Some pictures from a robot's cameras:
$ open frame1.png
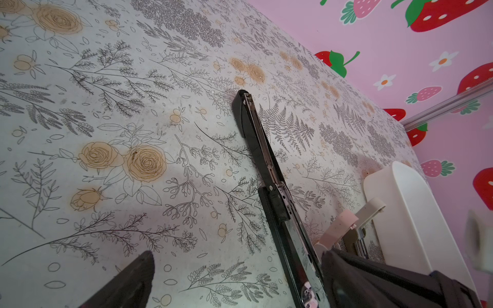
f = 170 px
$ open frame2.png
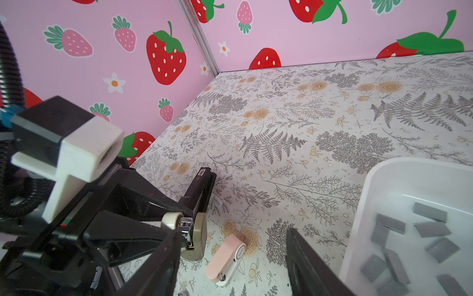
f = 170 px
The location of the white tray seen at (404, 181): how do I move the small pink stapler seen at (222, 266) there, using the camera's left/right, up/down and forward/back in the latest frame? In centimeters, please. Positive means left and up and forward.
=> -24.2, 11.8, -1.9
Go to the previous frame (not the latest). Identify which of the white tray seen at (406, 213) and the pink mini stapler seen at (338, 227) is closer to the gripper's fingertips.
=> pink mini stapler
